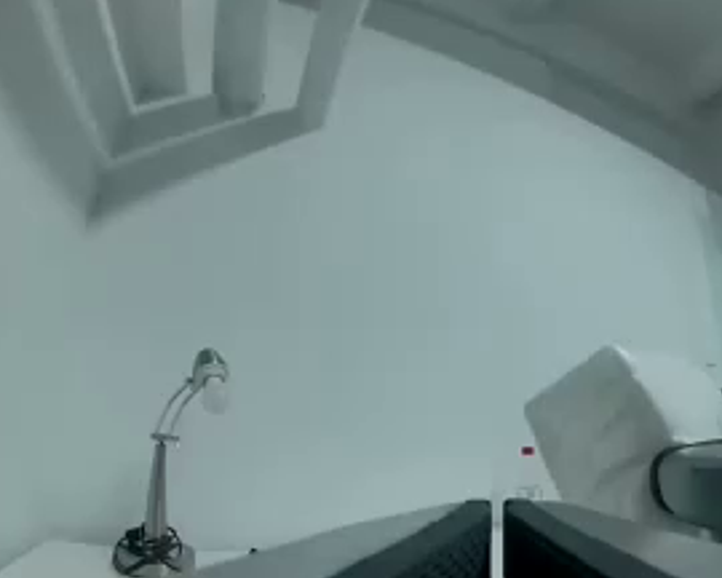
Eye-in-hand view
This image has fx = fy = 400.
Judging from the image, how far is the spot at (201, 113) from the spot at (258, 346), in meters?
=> It comes to 0.683 meters.
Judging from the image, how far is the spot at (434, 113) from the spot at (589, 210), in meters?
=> It comes to 0.711 meters.
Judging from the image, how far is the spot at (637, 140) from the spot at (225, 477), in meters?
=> It comes to 2.497 meters.
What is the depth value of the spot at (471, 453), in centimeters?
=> 101.3 centimeters, roughly.
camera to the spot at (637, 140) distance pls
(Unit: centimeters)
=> Close to 189.4 centimeters.
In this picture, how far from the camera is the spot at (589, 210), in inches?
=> The depth is 54.9 inches.
